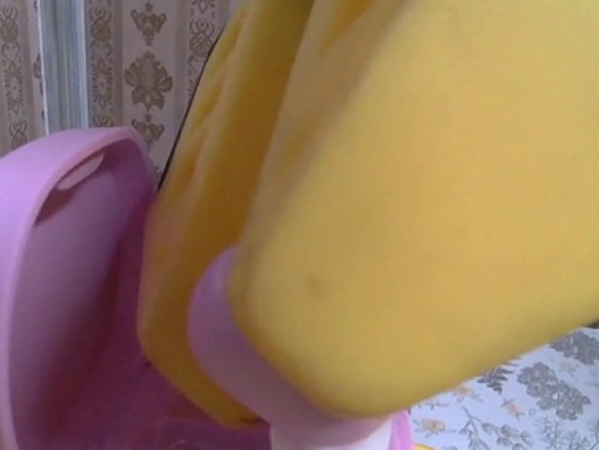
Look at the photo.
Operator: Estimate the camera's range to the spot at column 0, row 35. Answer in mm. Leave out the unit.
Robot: 686
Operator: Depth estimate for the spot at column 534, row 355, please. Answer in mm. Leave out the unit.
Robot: 595
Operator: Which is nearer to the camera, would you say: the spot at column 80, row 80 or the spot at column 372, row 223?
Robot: spot at column 372, row 223
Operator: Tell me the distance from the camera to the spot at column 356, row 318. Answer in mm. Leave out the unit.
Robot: 43
